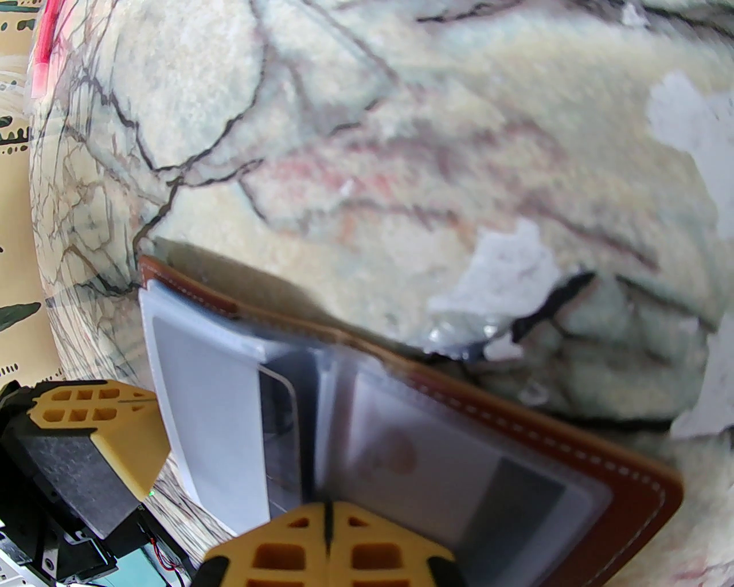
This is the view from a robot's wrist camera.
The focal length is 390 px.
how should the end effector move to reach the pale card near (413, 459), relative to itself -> 1 in to the right, 1 in up, 0 in back
